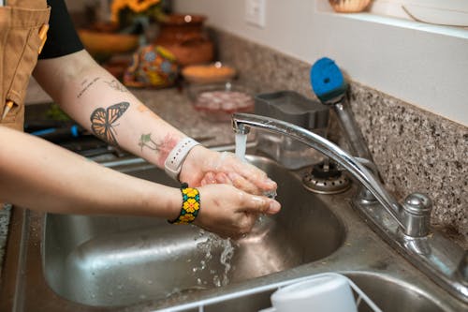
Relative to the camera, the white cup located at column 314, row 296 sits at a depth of 36.3 in.
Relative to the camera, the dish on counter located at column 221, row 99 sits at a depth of 59.7 in.
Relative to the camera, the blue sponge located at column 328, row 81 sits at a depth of 48.1 in.
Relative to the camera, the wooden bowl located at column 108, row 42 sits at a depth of 79.0 in.
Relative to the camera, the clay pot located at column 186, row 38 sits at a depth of 71.6 in.
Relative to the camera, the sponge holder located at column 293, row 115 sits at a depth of 49.0 in.
